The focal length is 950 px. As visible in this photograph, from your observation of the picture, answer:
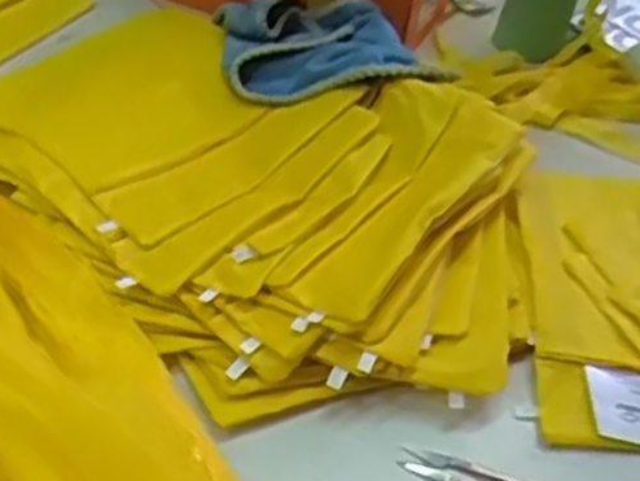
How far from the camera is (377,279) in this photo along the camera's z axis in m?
0.673

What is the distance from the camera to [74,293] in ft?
2.222

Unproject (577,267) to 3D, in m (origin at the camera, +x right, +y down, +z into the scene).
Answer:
(0.207, 0.023, 0.801)

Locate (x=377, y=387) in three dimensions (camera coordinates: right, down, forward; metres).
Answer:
(0.040, 0.103, 0.671)

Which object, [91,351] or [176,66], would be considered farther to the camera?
[176,66]

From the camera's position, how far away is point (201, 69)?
0.882 m

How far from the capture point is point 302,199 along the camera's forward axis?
2.513 ft

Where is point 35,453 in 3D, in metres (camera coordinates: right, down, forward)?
(-0.164, 0.122, 0.529)

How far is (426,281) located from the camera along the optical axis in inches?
28.70

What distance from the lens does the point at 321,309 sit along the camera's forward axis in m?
0.664

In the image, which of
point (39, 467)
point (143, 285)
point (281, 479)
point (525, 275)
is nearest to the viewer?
point (39, 467)

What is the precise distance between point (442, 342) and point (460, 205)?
12.8cm

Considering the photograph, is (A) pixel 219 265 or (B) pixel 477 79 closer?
(A) pixel 219 265

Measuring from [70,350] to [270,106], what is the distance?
0.332 metres

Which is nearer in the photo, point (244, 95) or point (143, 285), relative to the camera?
point (143, 285)

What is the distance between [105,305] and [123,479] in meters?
0.172

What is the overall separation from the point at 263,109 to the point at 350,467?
1.184 ft

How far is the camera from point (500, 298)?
73.7 centimetres

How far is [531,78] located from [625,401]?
380 millimetres

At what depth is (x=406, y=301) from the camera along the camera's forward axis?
0.704 m

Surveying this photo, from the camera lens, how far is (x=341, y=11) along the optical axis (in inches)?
36.32

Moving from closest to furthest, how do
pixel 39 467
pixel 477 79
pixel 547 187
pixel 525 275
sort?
pixel 39 467 → pixel 525 275 → pixel 547 187 → pixel 477 79

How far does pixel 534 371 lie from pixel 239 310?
0.737ft
